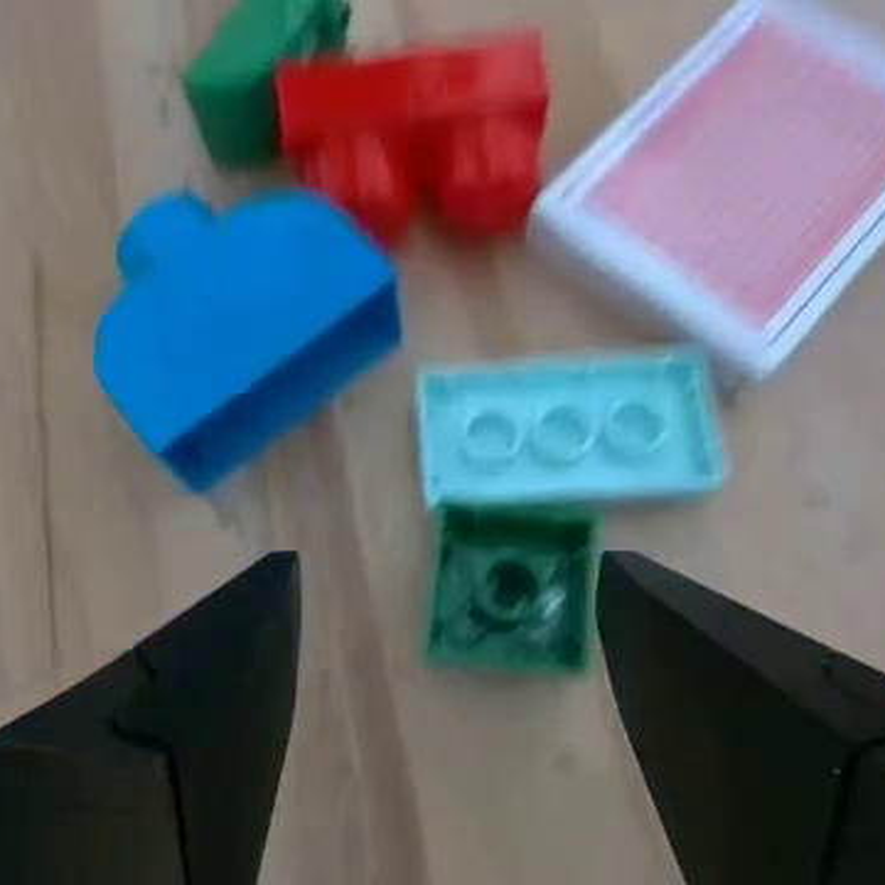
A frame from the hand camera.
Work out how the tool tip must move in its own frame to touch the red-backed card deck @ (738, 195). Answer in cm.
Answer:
Right by 7.4 centimeters, then up by 4.6 centimeters, then forward by 9.5 centimeters.
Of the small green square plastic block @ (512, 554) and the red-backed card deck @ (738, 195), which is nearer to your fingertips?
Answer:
The small green square plastic block.
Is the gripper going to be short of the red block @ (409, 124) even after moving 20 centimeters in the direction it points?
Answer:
Nope.
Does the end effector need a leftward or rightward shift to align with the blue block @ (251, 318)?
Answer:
Left.
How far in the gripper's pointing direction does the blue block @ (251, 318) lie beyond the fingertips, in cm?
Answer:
~6.9 centimeters.
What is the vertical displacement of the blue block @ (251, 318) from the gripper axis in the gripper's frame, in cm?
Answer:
Up by 2.3 centimeters.
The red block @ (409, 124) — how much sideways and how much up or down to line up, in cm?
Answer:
Left by 0.2 centimeters, then up by 6.1 centimeters.
